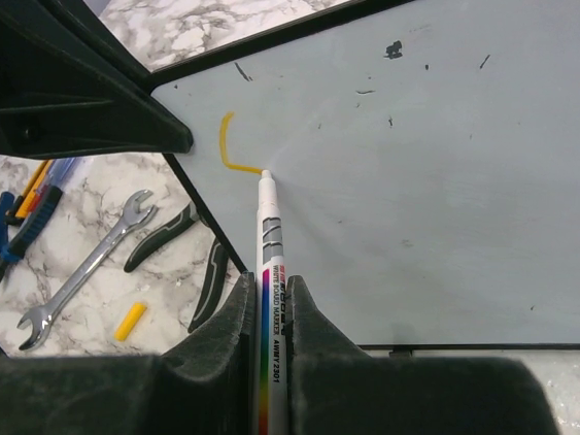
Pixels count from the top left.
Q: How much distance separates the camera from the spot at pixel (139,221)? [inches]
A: 17.5
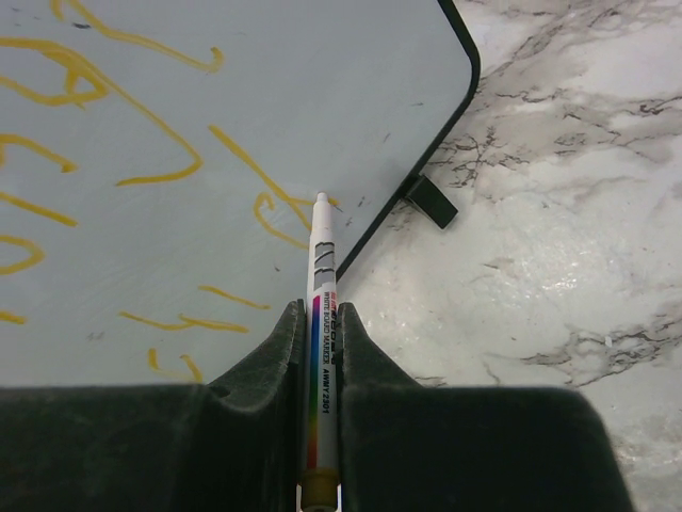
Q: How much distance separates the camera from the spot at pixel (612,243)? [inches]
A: 7.7
